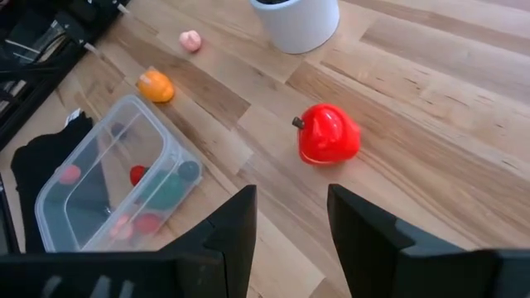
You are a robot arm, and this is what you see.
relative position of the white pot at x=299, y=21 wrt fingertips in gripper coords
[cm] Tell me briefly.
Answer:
Approximately 2.2 cm right, 8.5 cm up and 22.9 cm forward.
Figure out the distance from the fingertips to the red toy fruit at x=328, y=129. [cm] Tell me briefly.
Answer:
Looks like 13.7 cm.
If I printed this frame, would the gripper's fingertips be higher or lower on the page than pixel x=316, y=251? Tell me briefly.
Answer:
In the frame, the gripper's fingertips appear higher than pixel x=316, y=251.
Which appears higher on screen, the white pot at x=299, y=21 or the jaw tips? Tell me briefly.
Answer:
The white pot at x=299, y=21 is higher in the frame.
